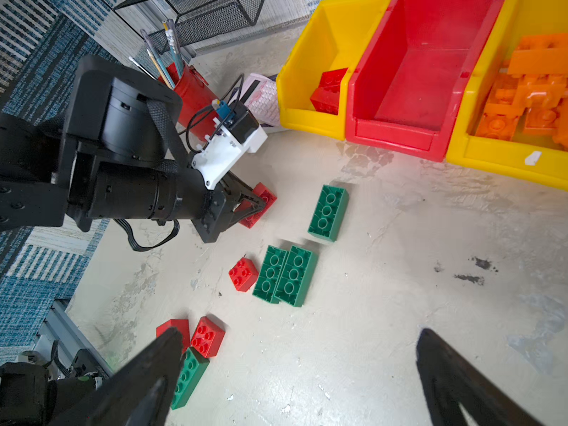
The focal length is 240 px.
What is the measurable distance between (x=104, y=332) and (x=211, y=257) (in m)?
0.279

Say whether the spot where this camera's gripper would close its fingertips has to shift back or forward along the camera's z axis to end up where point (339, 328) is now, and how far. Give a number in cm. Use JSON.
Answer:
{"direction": "forward", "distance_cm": 17.4}

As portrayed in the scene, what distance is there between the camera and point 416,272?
0.247 metres

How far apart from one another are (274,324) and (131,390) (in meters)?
0.257

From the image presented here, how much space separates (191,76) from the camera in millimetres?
451

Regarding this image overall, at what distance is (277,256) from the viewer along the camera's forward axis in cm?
31.7

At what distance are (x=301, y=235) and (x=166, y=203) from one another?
17.1 cm

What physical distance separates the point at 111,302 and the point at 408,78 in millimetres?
650

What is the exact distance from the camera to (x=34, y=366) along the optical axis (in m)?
0.366

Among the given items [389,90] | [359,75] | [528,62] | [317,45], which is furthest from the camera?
[317,45]

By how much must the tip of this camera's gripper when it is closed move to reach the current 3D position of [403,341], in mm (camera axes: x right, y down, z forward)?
(114, 71, 139)

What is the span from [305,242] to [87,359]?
474 mm

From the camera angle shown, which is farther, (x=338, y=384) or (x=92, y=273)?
(x=92, y=273)

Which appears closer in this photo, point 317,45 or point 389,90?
point 389,90

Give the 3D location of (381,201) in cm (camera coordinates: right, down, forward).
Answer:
(12.1, -1.4, 29.1)

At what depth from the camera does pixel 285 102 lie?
1.201ft

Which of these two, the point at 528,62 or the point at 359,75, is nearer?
the point at 528,62

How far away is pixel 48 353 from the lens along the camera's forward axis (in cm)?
55.4

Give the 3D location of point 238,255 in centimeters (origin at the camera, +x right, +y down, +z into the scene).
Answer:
(-6.9, 6.2, 38.0)

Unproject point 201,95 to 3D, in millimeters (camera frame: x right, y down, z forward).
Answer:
(-157, -212, 471)

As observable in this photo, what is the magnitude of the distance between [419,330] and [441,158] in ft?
0.541

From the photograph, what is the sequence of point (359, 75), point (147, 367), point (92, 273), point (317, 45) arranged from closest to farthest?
point (147, 367), point (359, 75), point (317, 45), point (92, 273)

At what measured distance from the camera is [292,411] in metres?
0.266

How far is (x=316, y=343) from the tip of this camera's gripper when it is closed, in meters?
0.206

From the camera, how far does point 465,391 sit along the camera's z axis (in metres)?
0.065

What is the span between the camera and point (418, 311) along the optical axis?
235mm

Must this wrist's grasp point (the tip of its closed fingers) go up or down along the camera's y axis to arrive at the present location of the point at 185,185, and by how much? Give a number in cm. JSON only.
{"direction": "up", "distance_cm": 7.6}
